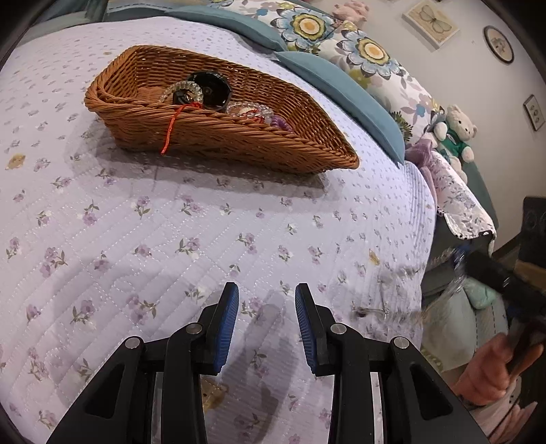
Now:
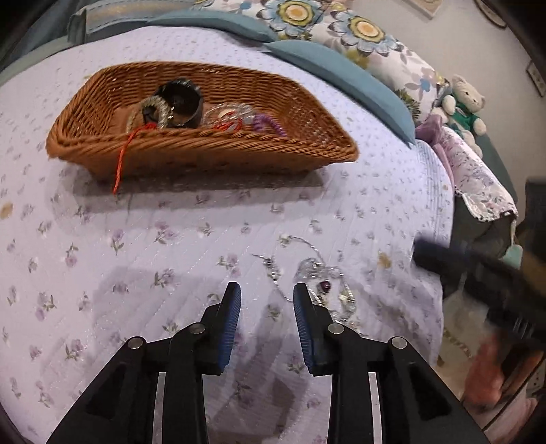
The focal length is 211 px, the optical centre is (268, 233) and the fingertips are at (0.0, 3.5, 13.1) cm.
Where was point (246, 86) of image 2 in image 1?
[263, 89]
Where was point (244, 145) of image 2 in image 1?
[271, 138]
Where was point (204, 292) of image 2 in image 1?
[226, 263]
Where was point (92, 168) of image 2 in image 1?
[124, 133]
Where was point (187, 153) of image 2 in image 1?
[221, 137]
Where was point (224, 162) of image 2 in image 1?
[247, 152]
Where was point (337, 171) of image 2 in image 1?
[335, 178]
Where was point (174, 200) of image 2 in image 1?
[198, 179]
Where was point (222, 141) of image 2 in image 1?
[256, 131]
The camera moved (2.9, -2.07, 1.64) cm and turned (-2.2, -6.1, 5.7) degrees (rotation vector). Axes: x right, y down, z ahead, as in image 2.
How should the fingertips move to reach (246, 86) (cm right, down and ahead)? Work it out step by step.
Match in image 1: (263, 89)
Lens distortion: large, but it has little effect on this depth
Corrected for the turn = (263, 89) rotated by (2.2, 6.1, -5.7) degrees = (271, 77)
Disparity in x = 271 − 246 = 25 px
Pixels from centre = 271 − 268 = 3 px
Depth = (focal length × move right − pixels from centre × move ahead) / disparity = (211 × 2.9 − 3 × 1.64) / 25 = (611.9 − 4.92) / 25 = 606.98 / 25 = 24.3 cm
Right of the camera ≈ -3.1 cm
Down from the camera ≈ -20.7 cm
Offset = (right, down, depth) − fingertips = (-3.1, -20.7, 24.3) − (0.0, 3.5, 13.1) = (-3.1, -24.2, 11.2) cm
Is that point where the fingertips would close? no
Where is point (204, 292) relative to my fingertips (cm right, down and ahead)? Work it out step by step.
Match in image 1: (226, 263)
Lens distortion: small
Corrected for the turn = (226, 263) rotated by (2.2, 6.1, -5.7) degrees = (252, 257)
Disparity in x = 252 − 204 = 48 px
Pixels from centre = 252 − 268 = -16 px
Depth = (focal length × move right − pixels from centre × move ahead) / disparity = (211 × 2.9 − (-16) × 1.64) / 48 = (611.9 − (-26.24)) / 48 = 638.14 / 48 = 13.3 cm
Right of the camera ≈ -4.3 cm
Down from the camera ≈ 4.0 cm
Offset = (right, down, depth) − fingertips = (-4.3, 4.0, 13.3) − (0.0, 3.5, 13.1) = (-4.3, 0.5, 0.2) cm
Is that point where the fingertips would close? maybe
